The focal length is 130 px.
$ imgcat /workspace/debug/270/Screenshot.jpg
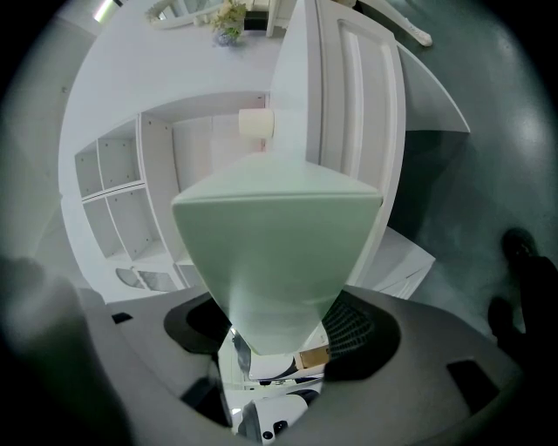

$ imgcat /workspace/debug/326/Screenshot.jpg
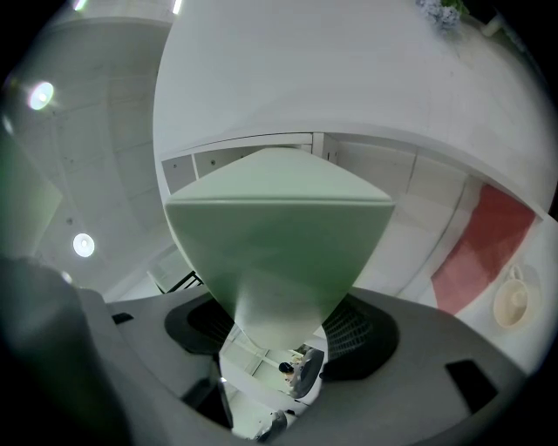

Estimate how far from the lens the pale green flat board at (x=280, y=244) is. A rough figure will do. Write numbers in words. Four centimetres.
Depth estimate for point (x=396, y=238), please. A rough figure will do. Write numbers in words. Thirty-six centimetres.
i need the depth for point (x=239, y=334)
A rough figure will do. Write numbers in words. Two hundred twenty-four centimetres.
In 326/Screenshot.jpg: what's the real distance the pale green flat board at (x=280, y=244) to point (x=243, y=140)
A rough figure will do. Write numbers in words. Twenty-two centimetres.
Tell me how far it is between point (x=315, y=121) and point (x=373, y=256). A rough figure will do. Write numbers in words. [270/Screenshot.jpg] Twenty-four centimetres.
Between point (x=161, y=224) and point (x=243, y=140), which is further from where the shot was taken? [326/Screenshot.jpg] Point (x=161, y=224).
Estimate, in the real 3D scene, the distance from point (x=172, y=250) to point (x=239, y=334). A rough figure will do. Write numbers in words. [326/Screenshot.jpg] Two hundred sixty-eight centimetres.
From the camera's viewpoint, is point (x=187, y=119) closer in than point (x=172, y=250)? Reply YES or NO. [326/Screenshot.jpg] YES.
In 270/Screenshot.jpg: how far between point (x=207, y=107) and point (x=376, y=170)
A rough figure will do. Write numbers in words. Sixty-five centimetres.
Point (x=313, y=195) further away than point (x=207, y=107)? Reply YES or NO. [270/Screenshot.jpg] NO.
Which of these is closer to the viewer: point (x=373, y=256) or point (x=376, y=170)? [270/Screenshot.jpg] Point (x=376, y=170).
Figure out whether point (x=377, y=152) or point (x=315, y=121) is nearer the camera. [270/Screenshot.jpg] Point (x=315, y=121).
